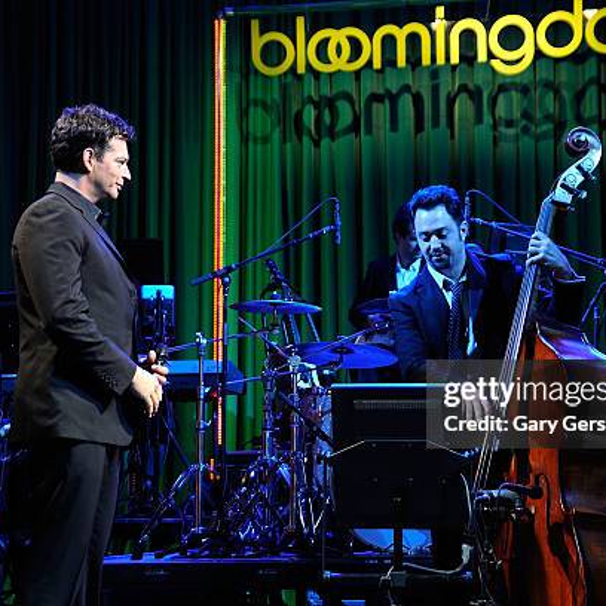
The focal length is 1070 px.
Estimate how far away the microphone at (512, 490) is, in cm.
361.1
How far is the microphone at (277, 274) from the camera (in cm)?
648.0
